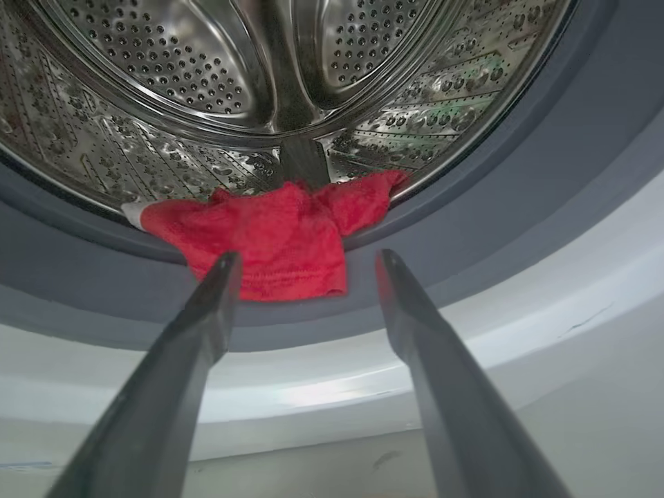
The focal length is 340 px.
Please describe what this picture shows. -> The picture shows a red cloth item resting on the grey rim of a washing machine's metal drum, with two dark gripper fingers in the foreground.
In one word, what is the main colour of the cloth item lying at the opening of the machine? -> Red
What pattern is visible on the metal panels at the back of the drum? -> Many small round holes
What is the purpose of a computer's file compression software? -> It reduces the size of files so that they take up less storage space and can be transferred more quickly.
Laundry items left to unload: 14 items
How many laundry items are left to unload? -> There are 14 items left to unload.
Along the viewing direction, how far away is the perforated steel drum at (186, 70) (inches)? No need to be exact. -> It's about 18 inches away.
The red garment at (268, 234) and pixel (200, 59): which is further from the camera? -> Pixel (200, 59), by depth.
